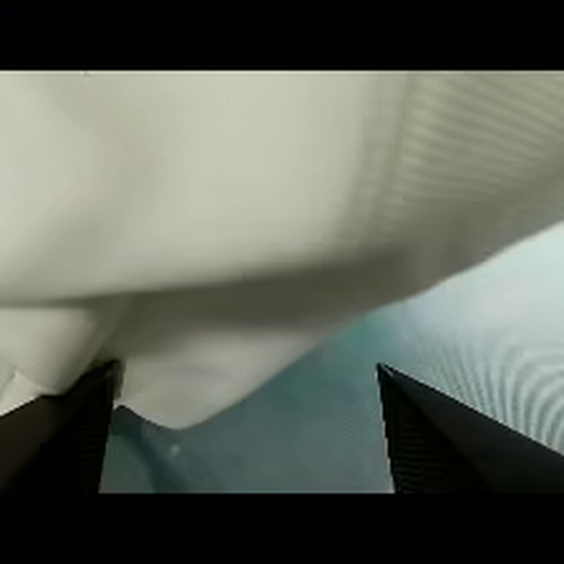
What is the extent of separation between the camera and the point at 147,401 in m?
0.175
